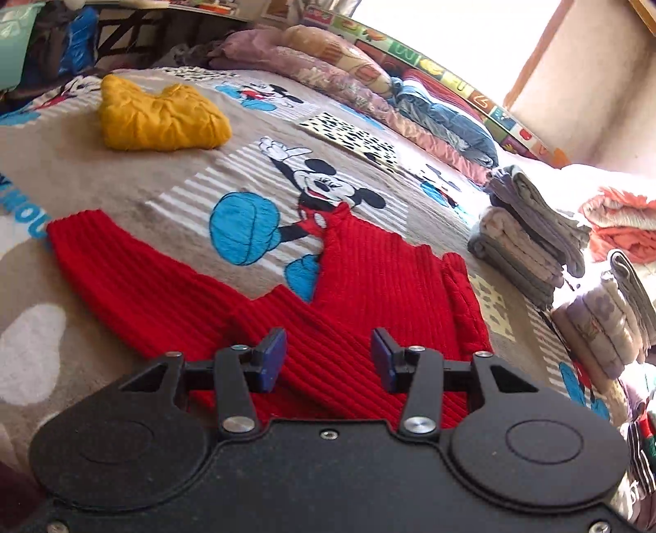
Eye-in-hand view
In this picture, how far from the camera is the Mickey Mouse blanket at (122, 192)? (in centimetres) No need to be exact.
26
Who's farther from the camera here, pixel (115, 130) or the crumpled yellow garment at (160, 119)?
crumpled yellow garment at (160, 119)
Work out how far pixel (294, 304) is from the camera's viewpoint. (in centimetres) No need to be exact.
23
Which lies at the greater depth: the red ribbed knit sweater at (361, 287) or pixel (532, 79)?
pixel (532, 79)
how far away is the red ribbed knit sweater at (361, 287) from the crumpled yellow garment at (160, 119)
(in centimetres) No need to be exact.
34
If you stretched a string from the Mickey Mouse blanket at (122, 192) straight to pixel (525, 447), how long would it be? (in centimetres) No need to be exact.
35
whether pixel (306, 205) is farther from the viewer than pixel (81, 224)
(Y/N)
Y
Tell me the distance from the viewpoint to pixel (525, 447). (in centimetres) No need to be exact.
4
